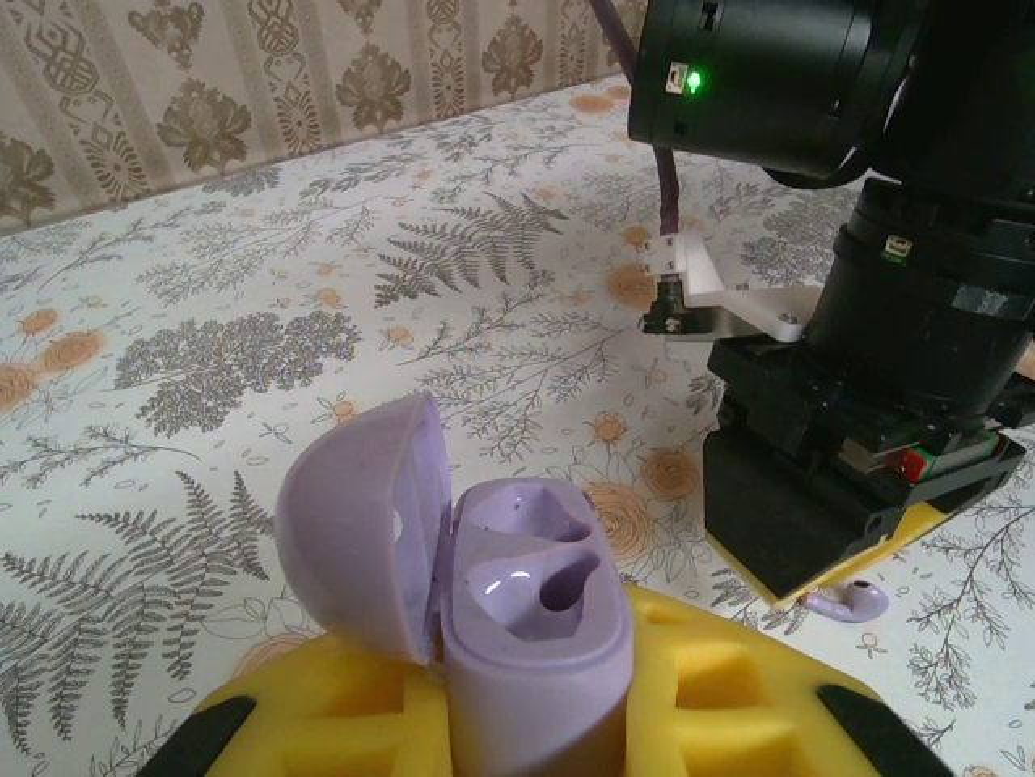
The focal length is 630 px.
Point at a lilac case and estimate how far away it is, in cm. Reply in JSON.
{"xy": [508, 573], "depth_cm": 7.1}
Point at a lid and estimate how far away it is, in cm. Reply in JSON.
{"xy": [364, 502], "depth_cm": 5.9}
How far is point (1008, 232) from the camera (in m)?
0.153
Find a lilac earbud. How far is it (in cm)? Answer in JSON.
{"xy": [864, 602], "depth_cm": 25.8}
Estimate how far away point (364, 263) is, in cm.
41.2
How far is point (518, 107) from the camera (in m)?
0.572
